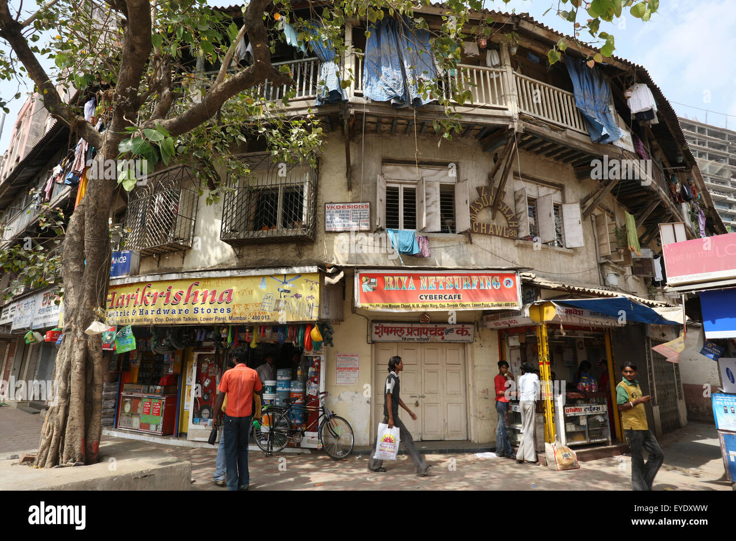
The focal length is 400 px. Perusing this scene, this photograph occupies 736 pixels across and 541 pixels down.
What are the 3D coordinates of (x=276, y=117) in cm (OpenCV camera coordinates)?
(-191, -318, 823)

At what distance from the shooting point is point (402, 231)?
8625 millimetres

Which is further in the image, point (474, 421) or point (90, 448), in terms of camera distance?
point (474, 421)

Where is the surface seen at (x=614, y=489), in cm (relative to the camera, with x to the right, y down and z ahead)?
(364, 324, 585)

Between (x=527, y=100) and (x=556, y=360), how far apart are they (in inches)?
264

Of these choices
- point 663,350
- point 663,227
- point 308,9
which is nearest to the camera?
point 663,350

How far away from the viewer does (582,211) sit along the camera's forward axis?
35.2 feet

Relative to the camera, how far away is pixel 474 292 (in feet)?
26.9

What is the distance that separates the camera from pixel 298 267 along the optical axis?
26.4 feet

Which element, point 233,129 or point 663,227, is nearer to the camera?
point 233,129

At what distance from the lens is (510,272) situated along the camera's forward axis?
27.2 ft

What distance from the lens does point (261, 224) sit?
973 centimetres

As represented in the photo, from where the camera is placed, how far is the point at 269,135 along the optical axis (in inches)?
359

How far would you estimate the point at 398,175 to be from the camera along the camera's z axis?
9.31 meters

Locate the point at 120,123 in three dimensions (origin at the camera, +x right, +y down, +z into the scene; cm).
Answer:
(-339, -201, 543)

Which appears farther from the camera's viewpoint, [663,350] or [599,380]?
[599,380]

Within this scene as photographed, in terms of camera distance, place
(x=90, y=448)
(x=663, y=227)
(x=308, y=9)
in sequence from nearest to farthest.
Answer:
1. (x=90, y=448)
2. (x=308, y=9)
3. (x=663, y=227)

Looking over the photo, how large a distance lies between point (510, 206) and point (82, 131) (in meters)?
8.53

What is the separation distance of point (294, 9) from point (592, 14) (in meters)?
7.89

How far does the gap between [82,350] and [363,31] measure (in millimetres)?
9311

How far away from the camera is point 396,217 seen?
30.6 ft

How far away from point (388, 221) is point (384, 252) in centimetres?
97
